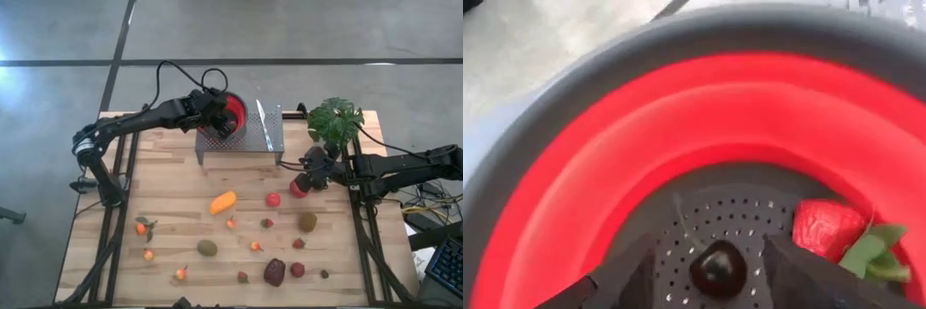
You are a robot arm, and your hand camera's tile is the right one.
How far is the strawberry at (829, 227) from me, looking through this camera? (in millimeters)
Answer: Roughly 133 mm from the viewpoint.
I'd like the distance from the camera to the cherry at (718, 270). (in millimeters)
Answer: Close to 152 mm.
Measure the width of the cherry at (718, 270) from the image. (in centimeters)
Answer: I'd say 2.4 cm.
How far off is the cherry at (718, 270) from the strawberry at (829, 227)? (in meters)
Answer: It comes to 0.051 m.
